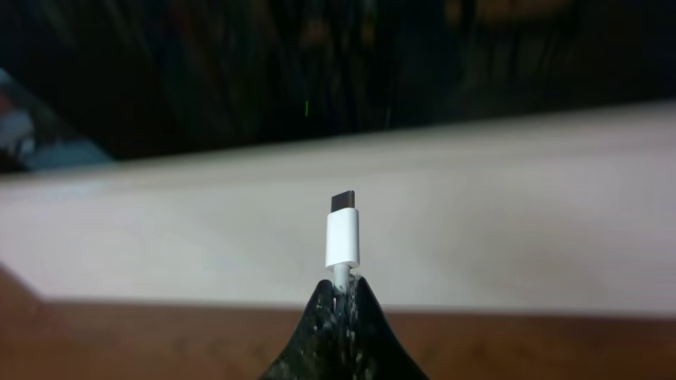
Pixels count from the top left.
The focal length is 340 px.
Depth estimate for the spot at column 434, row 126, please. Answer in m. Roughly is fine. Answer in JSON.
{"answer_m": 0.54}

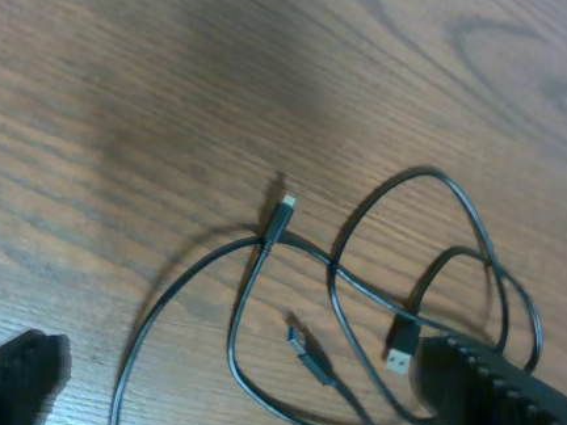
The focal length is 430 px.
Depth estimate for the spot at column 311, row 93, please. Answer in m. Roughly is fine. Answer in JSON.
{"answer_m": 0.28}

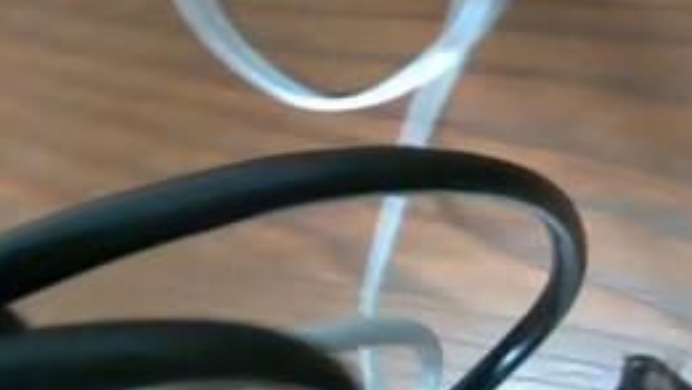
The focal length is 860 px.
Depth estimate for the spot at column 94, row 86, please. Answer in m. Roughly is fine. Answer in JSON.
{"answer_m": 0.29}

